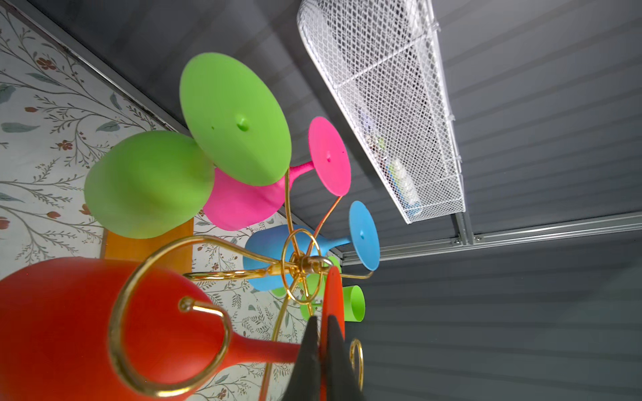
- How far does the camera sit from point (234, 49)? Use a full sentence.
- The distance from the camera to point (234, 49) is 13.9 in.
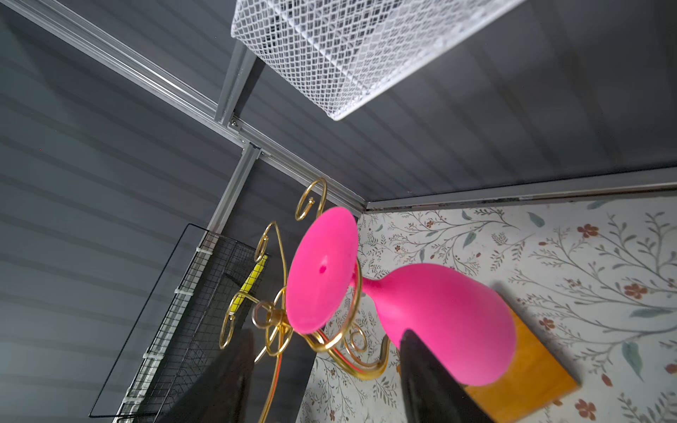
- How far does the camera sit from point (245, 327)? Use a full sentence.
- The distance from the camera to point (245, 327) is 23.6 in.
